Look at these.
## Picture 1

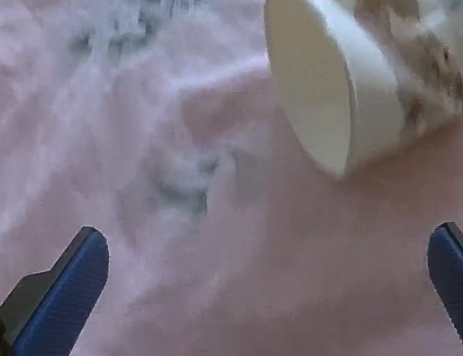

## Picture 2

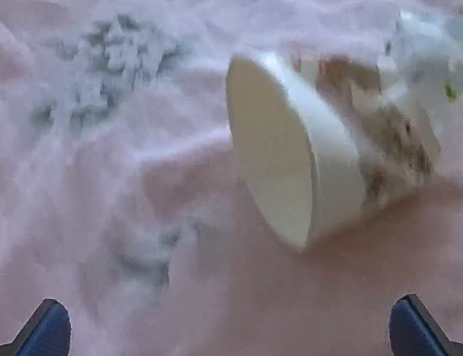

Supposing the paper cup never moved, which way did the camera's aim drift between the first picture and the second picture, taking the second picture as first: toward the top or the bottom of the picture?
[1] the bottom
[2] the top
1
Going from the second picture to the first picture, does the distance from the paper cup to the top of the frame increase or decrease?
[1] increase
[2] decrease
2
